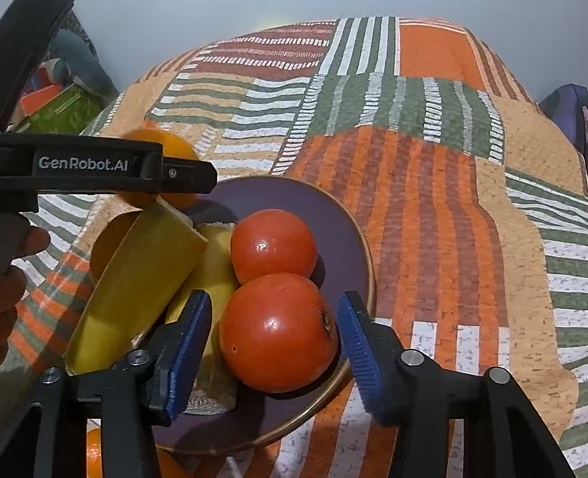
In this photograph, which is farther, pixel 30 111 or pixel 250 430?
pixel 30 111

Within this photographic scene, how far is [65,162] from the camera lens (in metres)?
0.080

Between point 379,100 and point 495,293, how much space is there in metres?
0.221

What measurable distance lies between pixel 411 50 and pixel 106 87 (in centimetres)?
145.9

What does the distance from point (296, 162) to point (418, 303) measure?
16.1 cm

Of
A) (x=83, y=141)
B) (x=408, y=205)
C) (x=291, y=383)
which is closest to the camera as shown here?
(x=83, y=141)

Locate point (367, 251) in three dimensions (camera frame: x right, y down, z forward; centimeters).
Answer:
(3.8, 0.7, 15.8)

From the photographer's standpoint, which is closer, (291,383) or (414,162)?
(291,383)

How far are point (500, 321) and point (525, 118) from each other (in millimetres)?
260

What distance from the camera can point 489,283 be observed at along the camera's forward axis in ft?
0.482

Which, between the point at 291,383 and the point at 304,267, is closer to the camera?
the point at 291,383

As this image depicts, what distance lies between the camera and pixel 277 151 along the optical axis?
0.282 meters

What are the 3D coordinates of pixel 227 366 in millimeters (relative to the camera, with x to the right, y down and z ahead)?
(-28, 57, 126)

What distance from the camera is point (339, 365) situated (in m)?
0.124

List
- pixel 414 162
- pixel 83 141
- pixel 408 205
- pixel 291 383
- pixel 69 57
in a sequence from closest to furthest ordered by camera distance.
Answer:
pixel 83 141 < pixel 291 383 < pixel 408 205 < pixel 414 162 < pixel 69 57

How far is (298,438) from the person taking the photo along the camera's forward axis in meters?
0.114

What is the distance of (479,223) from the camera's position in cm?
17.6

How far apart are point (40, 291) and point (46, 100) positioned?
1.340 m

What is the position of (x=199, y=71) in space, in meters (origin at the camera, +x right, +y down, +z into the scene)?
(-0.131, -0.236, 0.372)

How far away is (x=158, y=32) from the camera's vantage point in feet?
3.345

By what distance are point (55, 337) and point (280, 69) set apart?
1.308 feet

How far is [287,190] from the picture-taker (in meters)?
0.208

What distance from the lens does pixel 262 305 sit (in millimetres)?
109
